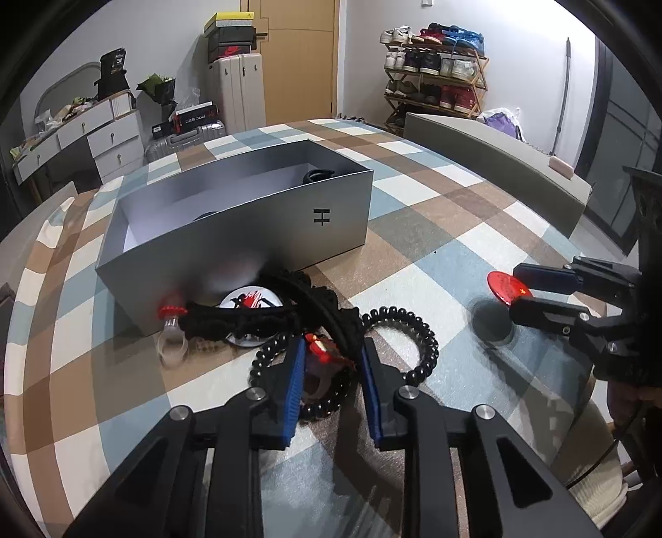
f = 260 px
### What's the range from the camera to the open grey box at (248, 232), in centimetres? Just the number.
13.9

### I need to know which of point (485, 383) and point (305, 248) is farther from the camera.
point (305, 248)

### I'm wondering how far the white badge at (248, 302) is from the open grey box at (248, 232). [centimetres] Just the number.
4.4

